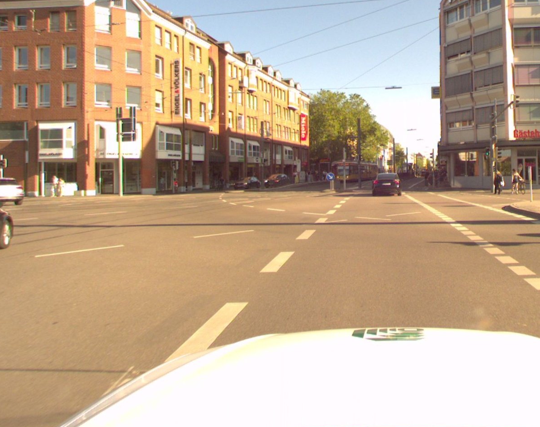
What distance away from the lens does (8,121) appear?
44.0m

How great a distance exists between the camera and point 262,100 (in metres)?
67.7

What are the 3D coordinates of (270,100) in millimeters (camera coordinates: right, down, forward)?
(486, -17732, 70599)

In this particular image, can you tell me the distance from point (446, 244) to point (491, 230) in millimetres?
2189

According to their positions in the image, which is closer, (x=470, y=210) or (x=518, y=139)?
(x=470, y=210)

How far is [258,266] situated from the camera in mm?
7360

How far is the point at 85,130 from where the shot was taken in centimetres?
4210

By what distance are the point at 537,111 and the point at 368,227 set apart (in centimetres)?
2640

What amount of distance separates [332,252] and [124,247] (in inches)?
185

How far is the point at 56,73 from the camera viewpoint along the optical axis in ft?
139

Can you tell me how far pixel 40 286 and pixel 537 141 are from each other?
31.8 m

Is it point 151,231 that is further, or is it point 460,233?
point 151,231

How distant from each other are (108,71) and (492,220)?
130 feet

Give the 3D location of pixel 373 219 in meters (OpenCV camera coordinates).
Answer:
(3.17, 0.21, 13.06)

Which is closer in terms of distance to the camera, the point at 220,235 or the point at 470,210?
the point at 220,235

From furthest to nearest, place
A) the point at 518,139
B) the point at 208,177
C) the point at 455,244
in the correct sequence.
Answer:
the point at 208,177
the point at 518,139
the point at 455,244

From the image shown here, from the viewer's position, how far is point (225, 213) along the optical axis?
1879 cm

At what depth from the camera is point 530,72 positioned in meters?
29.1

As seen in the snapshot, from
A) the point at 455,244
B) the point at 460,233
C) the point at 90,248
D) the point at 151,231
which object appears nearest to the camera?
the point at 455,244

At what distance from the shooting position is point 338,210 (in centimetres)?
1773

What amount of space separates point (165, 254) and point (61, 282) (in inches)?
81.3

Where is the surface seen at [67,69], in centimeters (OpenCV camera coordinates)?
(-1848, -1379, 4681)

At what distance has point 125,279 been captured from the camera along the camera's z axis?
23.7ft
